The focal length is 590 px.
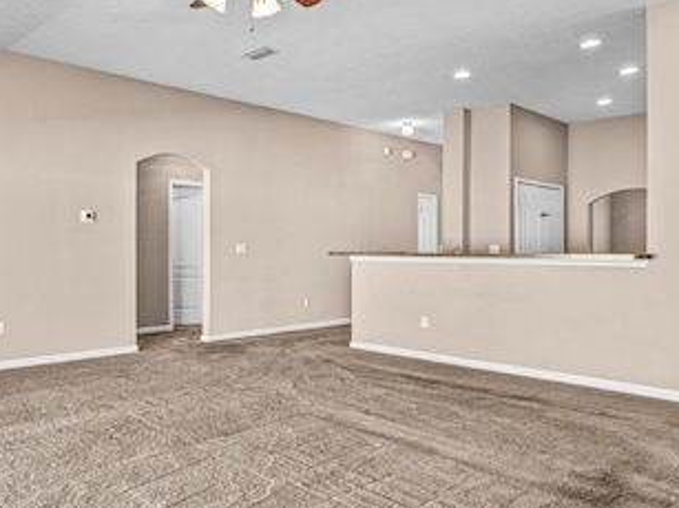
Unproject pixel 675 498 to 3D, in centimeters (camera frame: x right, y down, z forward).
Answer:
(142, 109, 297)

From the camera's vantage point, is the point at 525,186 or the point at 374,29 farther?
the point at 525,186

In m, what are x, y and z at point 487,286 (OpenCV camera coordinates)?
(1.31, 0.32, 6.04)

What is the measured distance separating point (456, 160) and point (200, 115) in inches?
131

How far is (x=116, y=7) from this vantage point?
4.06m

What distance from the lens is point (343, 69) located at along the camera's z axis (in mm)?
6099

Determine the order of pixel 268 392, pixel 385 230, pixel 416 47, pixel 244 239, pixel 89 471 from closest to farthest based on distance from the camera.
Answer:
pixel 89 471 → pixel 268 392 → pixel 416 47 → pixel 244 239 → pixel 385 230

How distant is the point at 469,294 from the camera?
6.15 metres

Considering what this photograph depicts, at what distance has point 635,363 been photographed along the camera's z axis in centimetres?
520

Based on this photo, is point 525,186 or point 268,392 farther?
point 525,186

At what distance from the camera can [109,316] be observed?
5721mm

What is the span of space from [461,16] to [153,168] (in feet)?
14.1

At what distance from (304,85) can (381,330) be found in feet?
9.27

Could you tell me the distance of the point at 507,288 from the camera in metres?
5.91

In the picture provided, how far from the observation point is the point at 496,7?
4.79 m

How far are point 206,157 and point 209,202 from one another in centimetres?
52

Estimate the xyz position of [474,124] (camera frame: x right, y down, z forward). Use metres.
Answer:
(1.58, -1.62, 8.05)

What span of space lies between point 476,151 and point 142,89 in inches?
167

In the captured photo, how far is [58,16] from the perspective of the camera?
4135 mm

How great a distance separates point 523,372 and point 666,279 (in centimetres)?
136

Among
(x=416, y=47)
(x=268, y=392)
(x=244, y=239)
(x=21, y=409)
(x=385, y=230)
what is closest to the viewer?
(x=21, y=409)

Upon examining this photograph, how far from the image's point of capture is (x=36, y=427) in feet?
10.8

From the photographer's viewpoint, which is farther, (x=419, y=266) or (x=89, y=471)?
(x=419, y=266)
